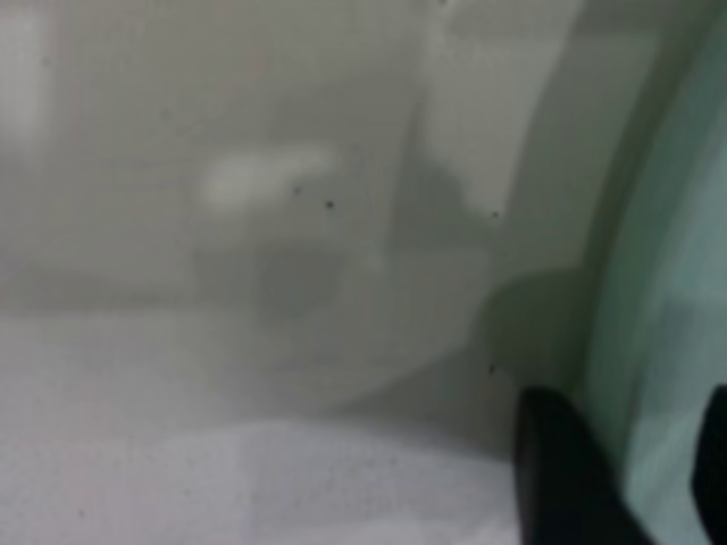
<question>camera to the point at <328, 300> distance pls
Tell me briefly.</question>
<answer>Relative to the camera, the point at <328, 300> sits at a depth of 10.7 cm.</answer>
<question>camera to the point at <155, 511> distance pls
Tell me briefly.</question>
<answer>Relative to the camera, the point at <155, 511> sits at a depth of 11.6 cm.</answer>
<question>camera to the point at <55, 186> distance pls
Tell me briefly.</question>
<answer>Relative to the camera, the point at <55, 186> sits at a depth of 9.1 cm.</answer>
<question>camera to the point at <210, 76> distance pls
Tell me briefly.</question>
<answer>Relative to the camera, the point at <210, 76> sits at a depth of 9.2 cm.</answer>
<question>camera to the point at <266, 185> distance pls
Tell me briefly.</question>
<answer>Relative to the camera, the point at <266, 185> sits at a depth of 10.0 cm.</answer>
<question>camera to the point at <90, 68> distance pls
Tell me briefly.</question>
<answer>Relative to the camera, the point at <90, 68> sits at a depth of 8.7 cm.</answer>
